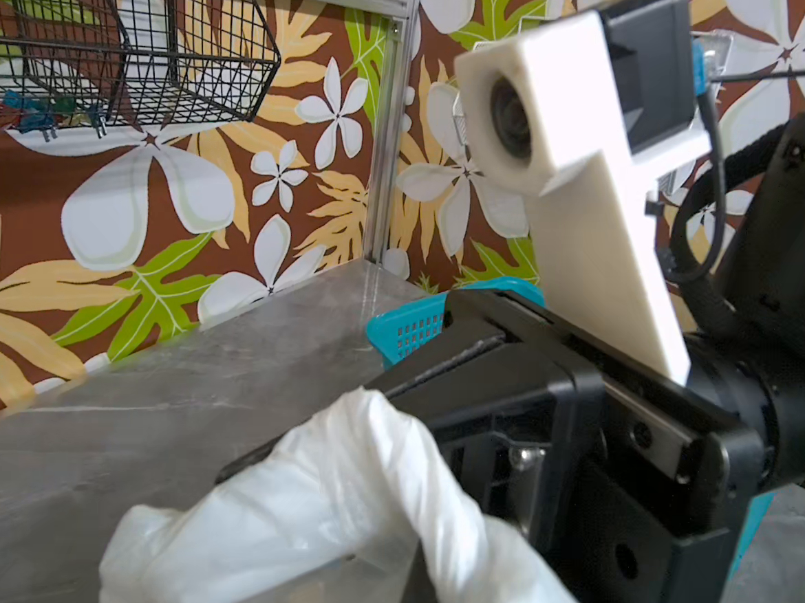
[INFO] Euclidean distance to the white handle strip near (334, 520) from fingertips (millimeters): 24
